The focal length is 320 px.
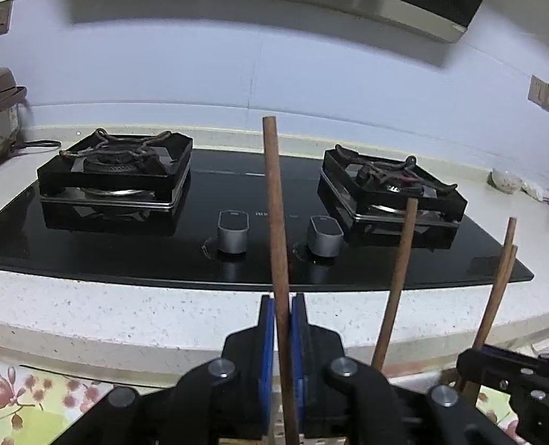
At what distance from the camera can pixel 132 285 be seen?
0.932 ft

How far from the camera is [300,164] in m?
0.68

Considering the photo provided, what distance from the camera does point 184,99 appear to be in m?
0.70

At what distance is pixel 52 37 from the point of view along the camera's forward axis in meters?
0.56

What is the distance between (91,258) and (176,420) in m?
0.30

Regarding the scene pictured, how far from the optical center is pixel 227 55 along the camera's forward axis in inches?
26.37

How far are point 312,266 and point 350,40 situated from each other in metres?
0.61

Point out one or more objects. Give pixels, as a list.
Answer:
- black glass gas hob (241,226)
- long dark brown wooden chopstick (279,258)

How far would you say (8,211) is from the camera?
0.35m

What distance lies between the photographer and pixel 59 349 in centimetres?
22.0

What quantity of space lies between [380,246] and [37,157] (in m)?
0.71

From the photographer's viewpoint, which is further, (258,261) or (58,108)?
(58,108)

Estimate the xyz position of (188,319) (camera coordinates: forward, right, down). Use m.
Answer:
(0.260, -0.073, 0.082)

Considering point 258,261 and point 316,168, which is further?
point 316,168

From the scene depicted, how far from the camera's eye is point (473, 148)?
858 mm

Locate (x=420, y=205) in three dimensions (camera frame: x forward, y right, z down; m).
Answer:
(0.470, 0.227, -0.027)

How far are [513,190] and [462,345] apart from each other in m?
0.81

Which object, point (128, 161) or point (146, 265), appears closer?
point (146, 265)
